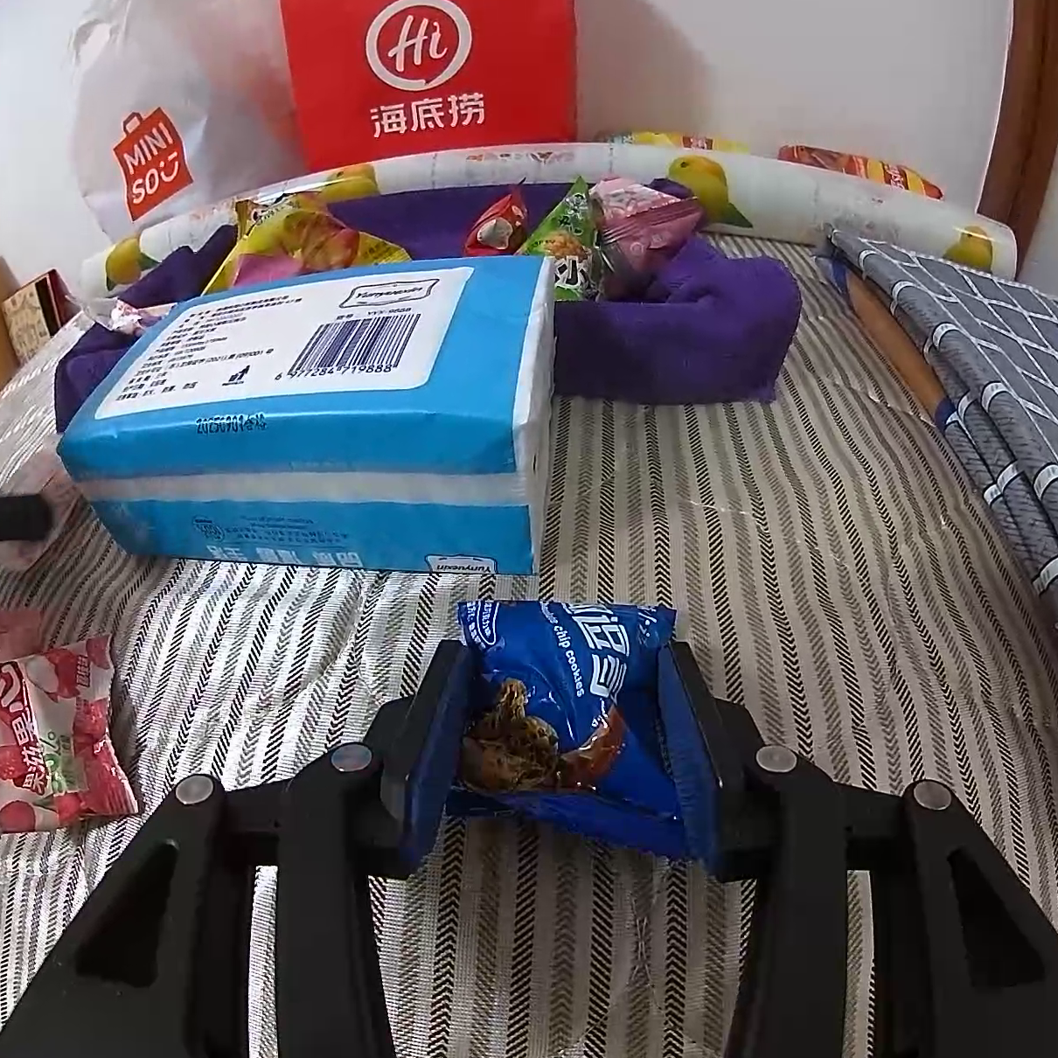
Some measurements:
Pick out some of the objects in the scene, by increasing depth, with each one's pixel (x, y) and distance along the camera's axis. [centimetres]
- blue tissue pack: [386, 416], 10.7 cm
- purple fabric basket: [714, 326], 17.5 cm
- green snack packet: [567, 234], 20.0 cm
- yellow snack packet: [290, 235], 21.2 cm
- pink snack packet: [634, 247], 22.0 cm
- rolled plastic sheet: [742, 194], 31.2 cm

